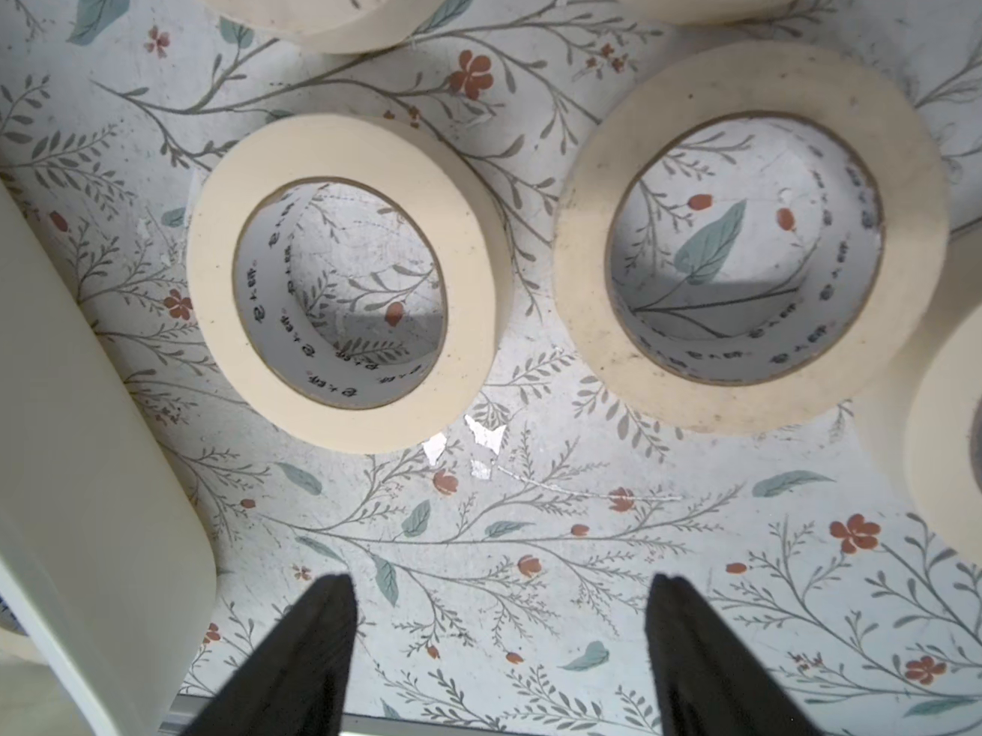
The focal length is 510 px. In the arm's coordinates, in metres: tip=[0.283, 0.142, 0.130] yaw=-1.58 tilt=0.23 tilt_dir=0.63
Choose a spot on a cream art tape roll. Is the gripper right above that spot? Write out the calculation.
Cream art tape roll: pixel (740, 297)
Going straight down, the gripper lands at: (552, 359)
Gap right in the picture: about 0.073 m
Gap up in the picture: about 0.029 m
Picture right, in the arm's axes = (cos(yaw), sin(yaw)) = (cos(-1.58), sin(-1.58)) = (-0.009, -1.000)
Picture up, in the arm's axes = (-sin(yaw), cos(yaw)) = (1.000, -0.009)
Move = gap right * picture right + gap up * picture up = 0.073 * (-0.009, -1.000) + 0.029 * (1.000, -0.009) = (0.028, -0.073) m
Target = tip + move = (0.283, 0.142) + (0.028, -0.073) = (0.311, 0.069) m
Length of the move = sqrt(0.028^2 + (-0.073)^2) = 0.078 m
Lined up (within 0.02 m)? 0.078 >= 0.02, so no
